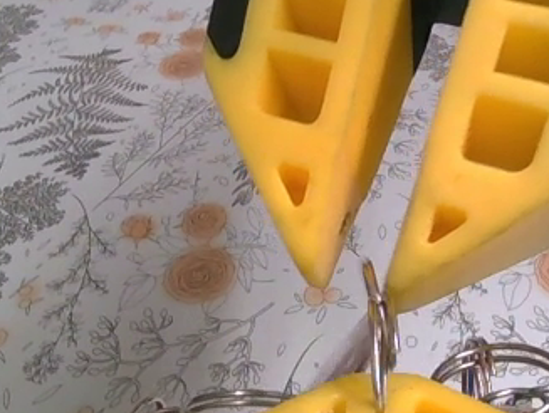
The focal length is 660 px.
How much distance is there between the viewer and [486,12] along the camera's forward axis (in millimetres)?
87

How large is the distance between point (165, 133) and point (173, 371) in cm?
19.0

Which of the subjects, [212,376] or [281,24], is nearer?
[281,24]

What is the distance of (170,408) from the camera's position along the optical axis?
0.311 m

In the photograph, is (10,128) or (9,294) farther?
(10,128)

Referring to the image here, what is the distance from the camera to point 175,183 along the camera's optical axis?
426 millimetres

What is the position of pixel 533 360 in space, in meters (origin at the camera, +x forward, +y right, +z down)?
(0.290, 0.118, 0.071)

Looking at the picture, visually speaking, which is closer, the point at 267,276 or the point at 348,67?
the point at 348,67

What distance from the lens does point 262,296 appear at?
0.355 meters

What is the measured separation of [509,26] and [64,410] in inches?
11.49

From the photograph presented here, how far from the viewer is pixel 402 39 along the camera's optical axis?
121 mm

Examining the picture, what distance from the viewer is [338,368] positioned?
318 millimetres

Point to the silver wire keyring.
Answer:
[378, 331]

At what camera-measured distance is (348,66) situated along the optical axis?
96 mm

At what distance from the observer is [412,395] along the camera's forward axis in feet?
0.271

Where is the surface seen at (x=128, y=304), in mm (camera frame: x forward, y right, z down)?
(361, -75, 51)

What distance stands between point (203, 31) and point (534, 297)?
0.362m

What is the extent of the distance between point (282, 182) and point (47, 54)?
50.5cm
